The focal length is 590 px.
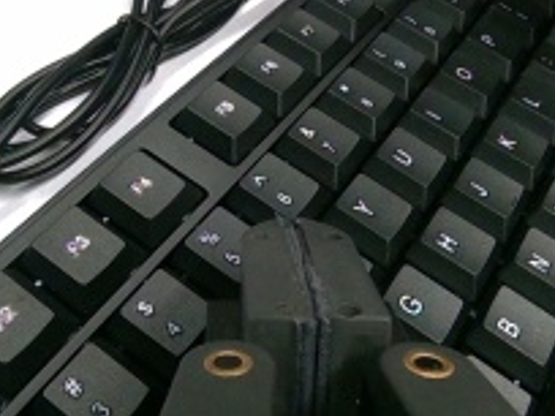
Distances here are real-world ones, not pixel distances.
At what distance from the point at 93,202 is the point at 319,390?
0.07m

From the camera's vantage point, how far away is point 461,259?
127 millimetres

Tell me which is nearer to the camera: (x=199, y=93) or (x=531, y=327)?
(x=531, y=327)

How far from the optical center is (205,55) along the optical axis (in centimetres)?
17.8

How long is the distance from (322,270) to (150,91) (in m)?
0.10

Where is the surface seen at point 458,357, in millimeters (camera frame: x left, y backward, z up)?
(-21, -71, -18)

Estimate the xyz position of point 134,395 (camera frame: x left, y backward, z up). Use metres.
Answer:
(0.024, -0.097, -0.032)

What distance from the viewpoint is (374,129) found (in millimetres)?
144

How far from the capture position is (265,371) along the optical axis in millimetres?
66

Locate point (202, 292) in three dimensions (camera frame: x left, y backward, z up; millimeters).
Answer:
(15, -114, -16)

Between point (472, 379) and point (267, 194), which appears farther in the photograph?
point (267, 194)

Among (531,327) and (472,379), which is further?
(531,327)

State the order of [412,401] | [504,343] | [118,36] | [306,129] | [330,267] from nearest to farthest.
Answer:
[412,401] < [330,267] < [504,343] < [306,129] < [118,36]

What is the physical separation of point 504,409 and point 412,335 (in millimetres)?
55

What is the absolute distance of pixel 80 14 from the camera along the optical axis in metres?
0.18

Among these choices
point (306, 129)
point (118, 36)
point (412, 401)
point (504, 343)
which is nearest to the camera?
point (412, 401)

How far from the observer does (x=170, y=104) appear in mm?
139

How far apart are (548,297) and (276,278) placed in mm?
71

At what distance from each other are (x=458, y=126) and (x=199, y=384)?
0.11 meters

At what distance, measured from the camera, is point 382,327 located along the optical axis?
0.08 meters

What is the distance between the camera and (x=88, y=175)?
0.404 feet

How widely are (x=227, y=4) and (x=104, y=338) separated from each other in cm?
11.9

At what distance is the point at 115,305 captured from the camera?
0.353ft
